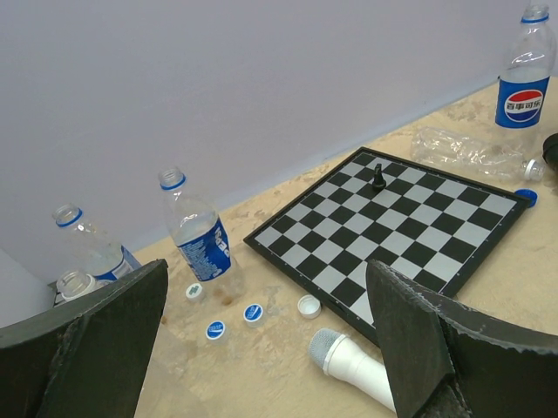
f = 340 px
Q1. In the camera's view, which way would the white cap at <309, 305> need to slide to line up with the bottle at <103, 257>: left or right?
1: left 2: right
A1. 1

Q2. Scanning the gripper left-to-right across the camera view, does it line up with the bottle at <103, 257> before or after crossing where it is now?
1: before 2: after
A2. 1

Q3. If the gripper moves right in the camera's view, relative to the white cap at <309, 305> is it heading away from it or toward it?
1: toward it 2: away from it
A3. 1

